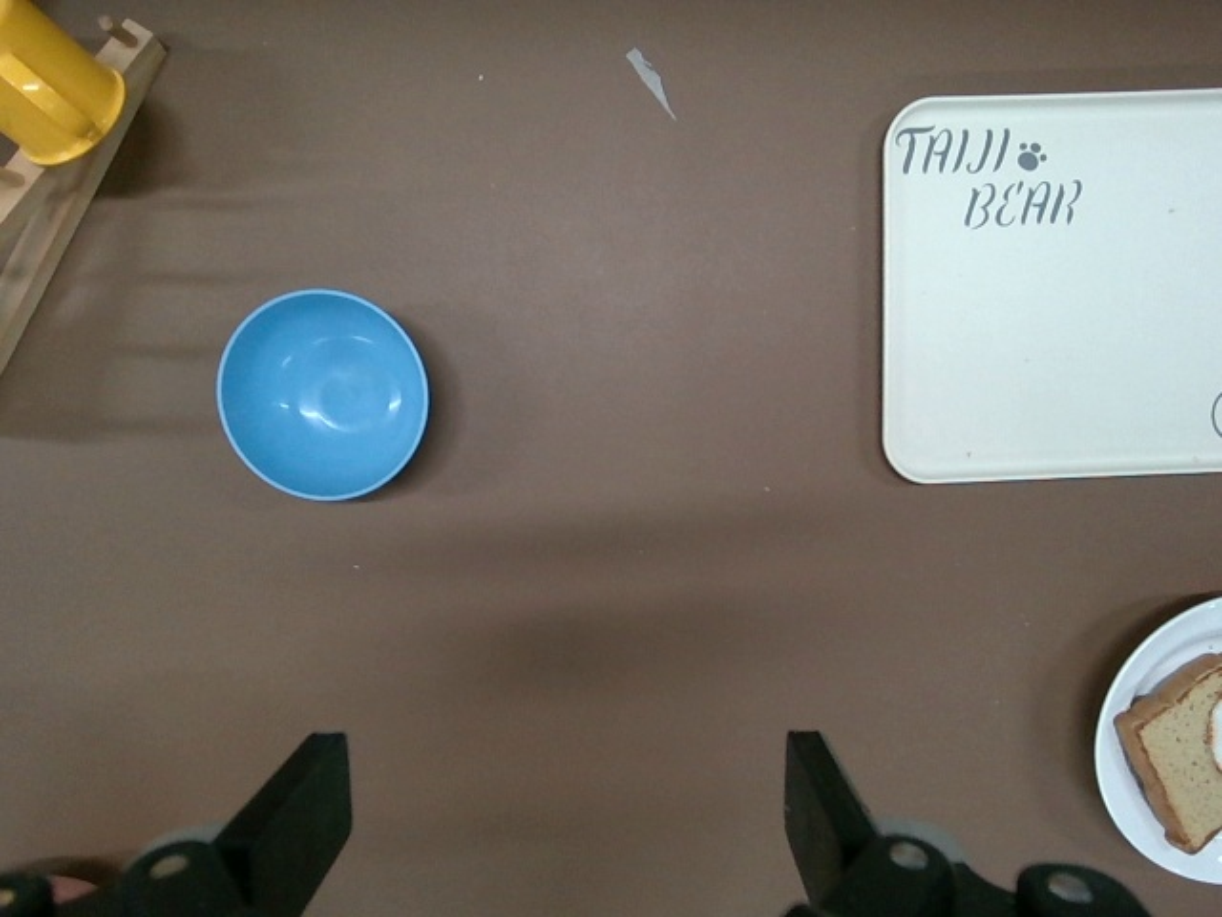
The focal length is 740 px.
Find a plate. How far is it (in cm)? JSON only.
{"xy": [1190, 635], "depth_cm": 53.6}
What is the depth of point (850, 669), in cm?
54.9
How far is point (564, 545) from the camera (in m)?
0.534
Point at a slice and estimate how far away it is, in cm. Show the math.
Pixel: (1165, 730)
Edges: (1168, 677), (1168, 841)
Span in pixels = 841 - 677 = 164 px
Real span ~ 12.1 cm
Distance from the camera = focal length * real span / span in pixels = 740 * 12.1 / 164 = 54.6 cm
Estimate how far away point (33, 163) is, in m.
0.448
